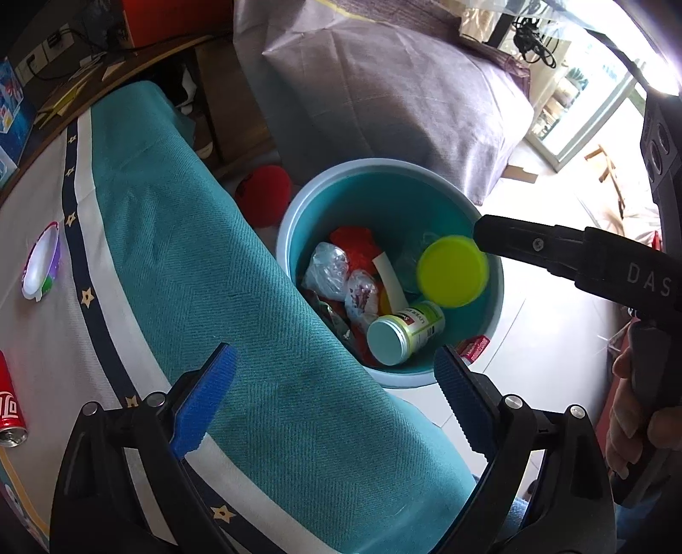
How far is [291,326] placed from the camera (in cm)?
14.8

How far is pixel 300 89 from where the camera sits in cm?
30.0

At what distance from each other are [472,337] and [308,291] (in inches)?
7.48

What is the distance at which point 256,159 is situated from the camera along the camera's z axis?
2.041 ft

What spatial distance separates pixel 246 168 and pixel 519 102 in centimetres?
68.4

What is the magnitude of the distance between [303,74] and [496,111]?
30.5 centimetres

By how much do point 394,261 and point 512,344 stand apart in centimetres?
62.8

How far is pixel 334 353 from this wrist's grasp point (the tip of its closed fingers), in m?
0.020

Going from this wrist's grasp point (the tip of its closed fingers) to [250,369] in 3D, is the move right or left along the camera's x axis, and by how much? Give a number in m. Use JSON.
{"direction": "left", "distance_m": 0.047}

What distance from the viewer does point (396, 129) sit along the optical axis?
0.282 metres

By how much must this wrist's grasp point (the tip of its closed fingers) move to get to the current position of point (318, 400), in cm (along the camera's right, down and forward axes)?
(-0.9, 3.6, 0.7)

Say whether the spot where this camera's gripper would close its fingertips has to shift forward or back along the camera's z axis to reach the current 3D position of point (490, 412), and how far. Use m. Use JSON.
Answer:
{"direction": "back", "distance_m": 0.067}

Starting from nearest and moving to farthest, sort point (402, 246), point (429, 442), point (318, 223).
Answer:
point (429, 442), point (318, 223), point (402, 246)

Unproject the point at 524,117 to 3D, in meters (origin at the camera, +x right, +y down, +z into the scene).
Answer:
(0.399, -0.334, 0.363)

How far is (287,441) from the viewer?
12.8cm

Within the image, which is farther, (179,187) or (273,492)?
(179,187)

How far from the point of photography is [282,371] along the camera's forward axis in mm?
141

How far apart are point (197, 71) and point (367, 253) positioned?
442 mm

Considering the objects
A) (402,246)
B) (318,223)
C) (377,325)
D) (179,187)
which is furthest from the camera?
(402,246)

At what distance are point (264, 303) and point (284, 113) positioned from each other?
1.188 ft

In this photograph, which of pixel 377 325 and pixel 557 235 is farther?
pixel 377 325

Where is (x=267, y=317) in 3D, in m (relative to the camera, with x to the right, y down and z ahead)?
(-0.038, 0.024, 0.148)

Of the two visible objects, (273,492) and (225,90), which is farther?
(225,90)

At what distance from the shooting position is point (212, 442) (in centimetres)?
12.0

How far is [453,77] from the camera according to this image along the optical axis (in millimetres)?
280

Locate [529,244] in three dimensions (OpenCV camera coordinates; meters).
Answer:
(0.084, -0.014, 0.089)

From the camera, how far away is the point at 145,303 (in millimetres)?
140
